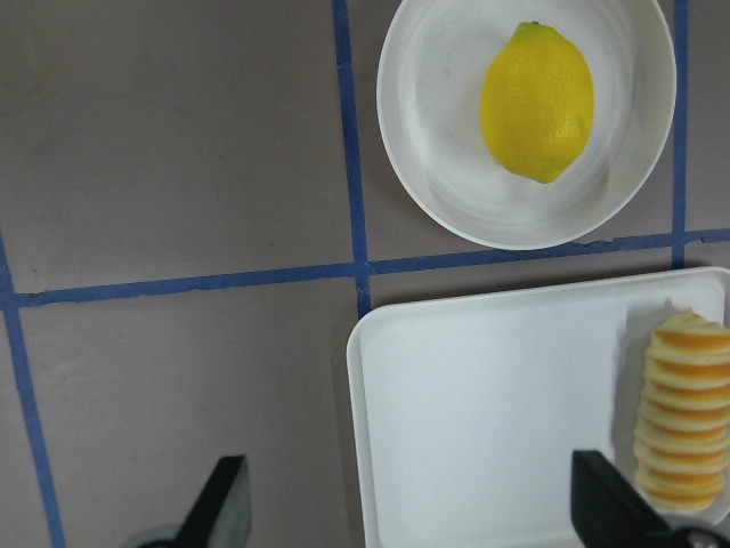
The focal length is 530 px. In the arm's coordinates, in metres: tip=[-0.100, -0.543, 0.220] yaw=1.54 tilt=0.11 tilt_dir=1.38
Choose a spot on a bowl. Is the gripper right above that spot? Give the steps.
Bowl: at (441, 46)
Going straight down, the gripper lands at: (352, 316)
Error right in the image ≈ 0.063 m
Error up in the image ≈ 0.179 m
Image right, in the arm's axes = (cos(yaw), sin(yaw)) = (cos(1.54), sin(1.54)) = (0.031, 1.000)
Image up, in the arm's axes = (-sin(yaw), cos(yaw)) = (-1.000, 0.031)
Move = error right · image right + error up · image up = 0.063 · (0.031, 1.000) + 0.179 · (-1.000, 0.031) = (-0.177, 0.069) m
Target = tip + move = (-0.100, -0.543) + (-0.177, 0.069) = (-0.277, -0.474) m
Distance to move = √((-0.177)² + 0.069²) = 0.190 m
Lined up (within 0.02 m)? 0.190 ≥ 0.02, so no
